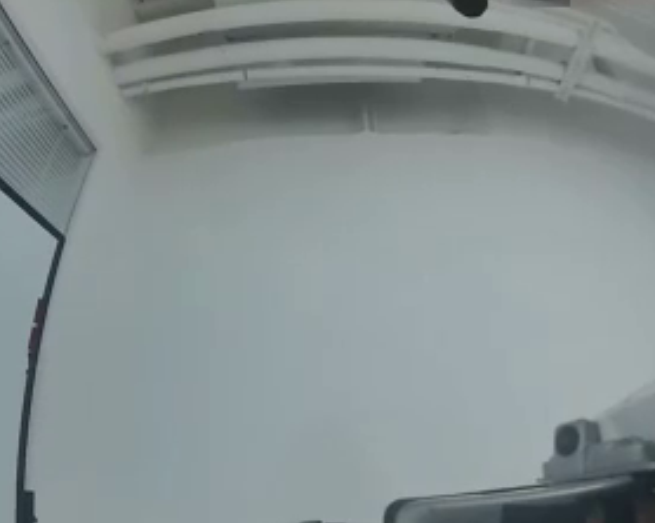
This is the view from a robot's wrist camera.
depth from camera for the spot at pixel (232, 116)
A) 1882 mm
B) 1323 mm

A)

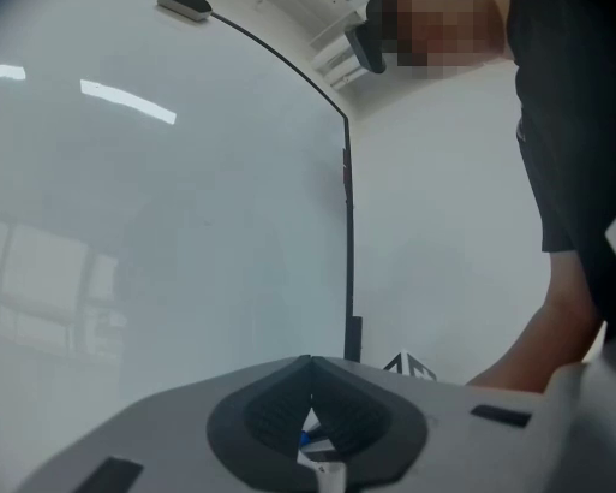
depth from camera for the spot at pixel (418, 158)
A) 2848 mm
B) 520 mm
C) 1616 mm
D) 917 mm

D)

